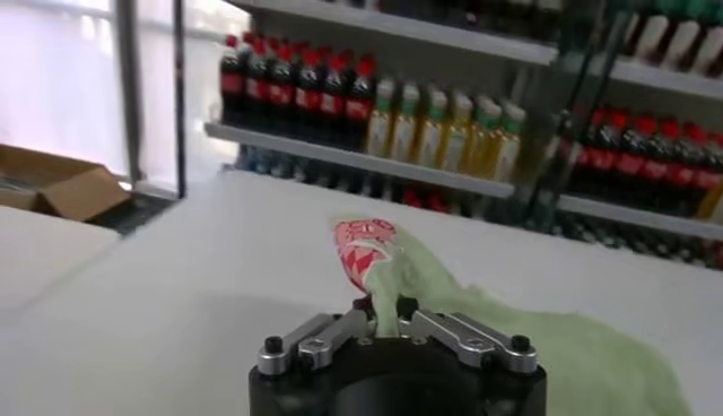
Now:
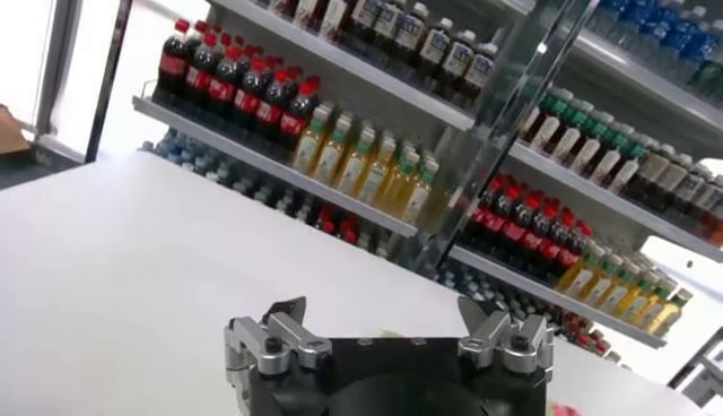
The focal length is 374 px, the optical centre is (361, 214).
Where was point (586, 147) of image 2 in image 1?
[710, 40]
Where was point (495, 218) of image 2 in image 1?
[603, 155]
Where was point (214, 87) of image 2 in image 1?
[274, 93]
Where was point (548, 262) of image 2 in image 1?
[680, 190]
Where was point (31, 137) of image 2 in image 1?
[128, 187]
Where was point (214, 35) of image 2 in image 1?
[261, 42]
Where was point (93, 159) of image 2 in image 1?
[184, 195]
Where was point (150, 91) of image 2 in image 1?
[217, 113]
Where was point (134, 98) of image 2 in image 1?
[205, 125]
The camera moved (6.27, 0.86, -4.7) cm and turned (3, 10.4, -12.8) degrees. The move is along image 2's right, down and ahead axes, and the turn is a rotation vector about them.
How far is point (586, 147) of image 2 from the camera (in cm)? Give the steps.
Match in image 1: (710, 40)
Lens distortion: small
Without the rotation = (710, 40) rotated by (-3, -10.4, 12.8) degrees = (618, 147)
Parallax in x = 618 - 586 = 32 px
Pixels from centre = 618 - 361 = 257 px
Depth = (focal length * move right - pixels from centre * move ahead) / parallax = (374 * 6.27 - 257 * (-4.7)) / 32 = (2344.98 - (-1207.9)) / 32 = 3552.88 / 32 = 111.0 cm
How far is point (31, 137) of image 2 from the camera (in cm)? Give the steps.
Match in image 1: (128, 187)
Lens distortion: small
Without the rotation = (128, 187) rotated by (-3, -10.4, 12.8) degrees = (35, 138)
Parallax in x = 35 - 31 = 4 px, too small to triangulate
Estimated depth: about 167.7 cm
